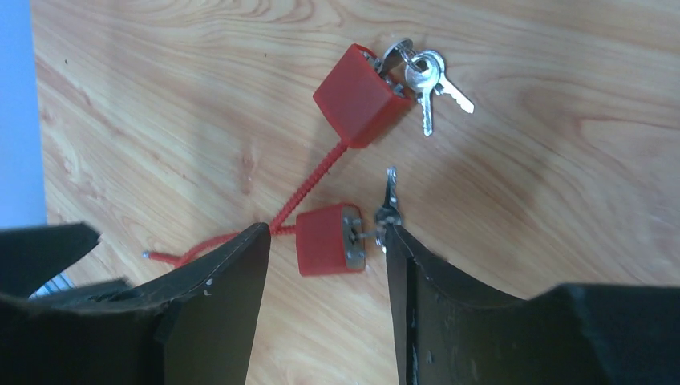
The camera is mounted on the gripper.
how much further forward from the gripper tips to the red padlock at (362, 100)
1.5 inches
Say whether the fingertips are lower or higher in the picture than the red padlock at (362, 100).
lower
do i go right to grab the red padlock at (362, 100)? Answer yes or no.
yes
